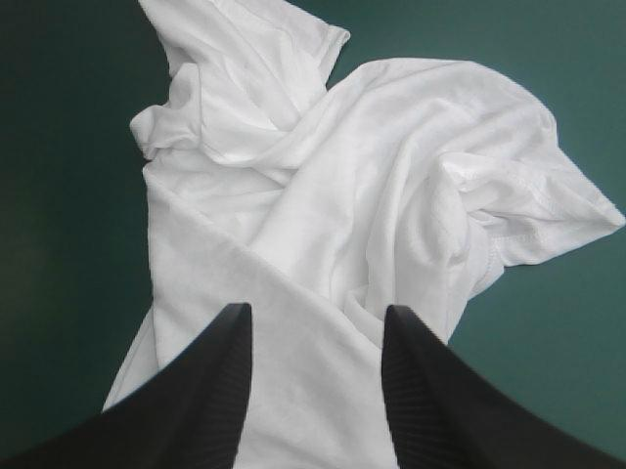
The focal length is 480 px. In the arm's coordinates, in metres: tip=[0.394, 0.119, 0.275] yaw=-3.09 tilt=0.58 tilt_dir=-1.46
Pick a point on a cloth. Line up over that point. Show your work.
Cloth: at (311, 204)
Going straight down, the gripper lands at: (322, 327)
Error right in the picture: about -0.008 m
Error up in the picture: about 0.078 m
Picture right, in the arm's axes = (cos(yaw), sin(yaw)) = (cos(-3.09), sin(-3.09)) = (-0.999, -0.052)
Picture up, in the arm's axes = (-sin(yaw), cos(yaw)) = (0.052, -0.999)
Move = error right * picture right + error up * picture up = -0.008 * (-0.999, -0.052) + 0.078 * (0.052, -0.999) = (0.012, -0.078) m
Target = tip + move = (0.394, 0.119) + (0.012, -0.078) = (0.406, 0.041) m
Distance to move = sqrt(0.012^2 + (-0.078)^2) = 0.079 m
Lined up before the move (within 0.02 m)? 0.079 >= 0.02, so no
